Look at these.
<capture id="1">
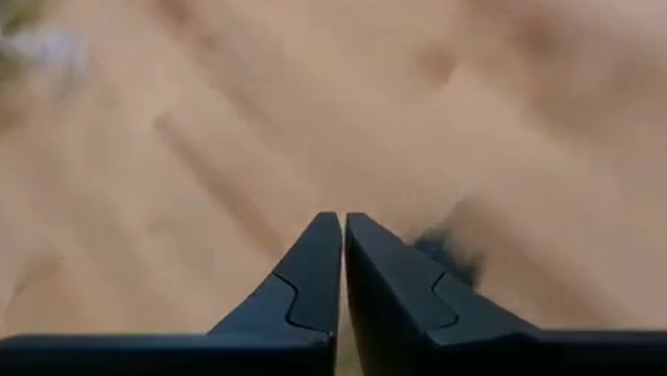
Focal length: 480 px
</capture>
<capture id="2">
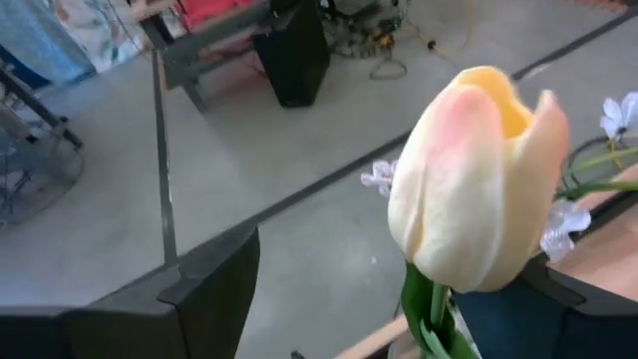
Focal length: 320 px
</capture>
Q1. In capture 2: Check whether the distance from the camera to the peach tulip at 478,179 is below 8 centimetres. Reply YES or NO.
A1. YES

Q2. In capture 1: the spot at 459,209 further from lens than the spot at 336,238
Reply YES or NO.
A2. YES

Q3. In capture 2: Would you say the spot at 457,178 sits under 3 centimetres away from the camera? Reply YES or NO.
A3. NO

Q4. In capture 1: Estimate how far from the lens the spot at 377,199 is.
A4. The camera is 22.7 centimetres from the spot at 377,199.

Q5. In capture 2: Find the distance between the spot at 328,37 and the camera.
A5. Approximately 289.7 centimetres.

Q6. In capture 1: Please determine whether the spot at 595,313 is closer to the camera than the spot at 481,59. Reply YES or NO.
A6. YES

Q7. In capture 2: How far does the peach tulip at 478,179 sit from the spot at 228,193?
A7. I get 196.2 centimetres.

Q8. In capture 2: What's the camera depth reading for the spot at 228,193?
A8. Maybe 193.1 centimetres.

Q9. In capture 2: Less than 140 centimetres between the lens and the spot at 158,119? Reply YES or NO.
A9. NO

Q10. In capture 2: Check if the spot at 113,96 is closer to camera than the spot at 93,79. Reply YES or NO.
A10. YES

